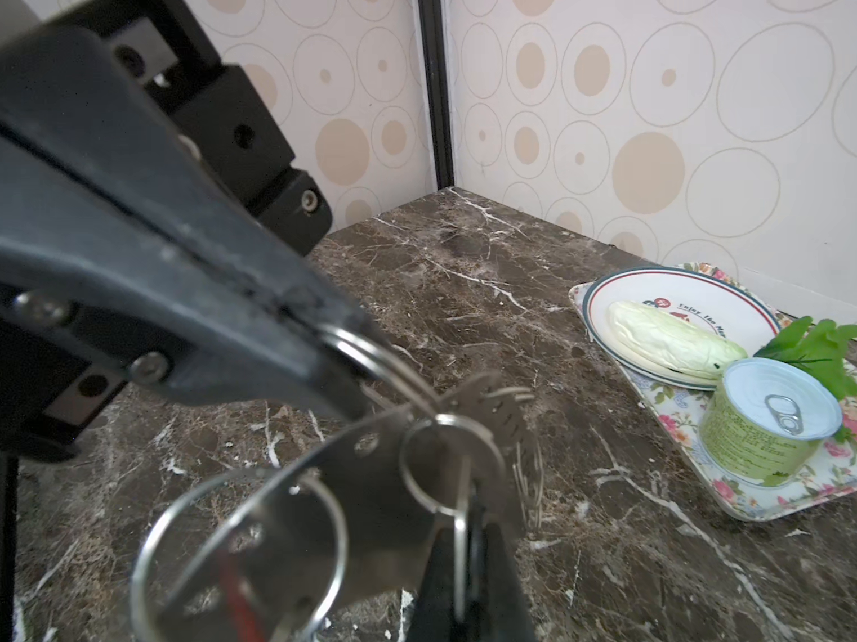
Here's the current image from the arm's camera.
Query: With respect to the camera, is the green can at x=773, y=411 moved farther or closer when it's brought to the plate at x=694, y=296?
A: closer B: farther
Result: B: farther
Query: The plate at x=694, y=296 won't move. To reach it, does the green can at x=773, y=411 go up or down in the image?
A: down B: up
Result: B: up
Query: Without touching the camera, which way should the green can at x=773, y=411 be moved sideways so that it's centred horizontally in the frame?
A: right B: left
Result: B: left
Query: Would the green can at x=773, y=411 be narrow enough to fit between fingers spread 150 millimetres apart?
A: Yes B: No
Result: A: Yes
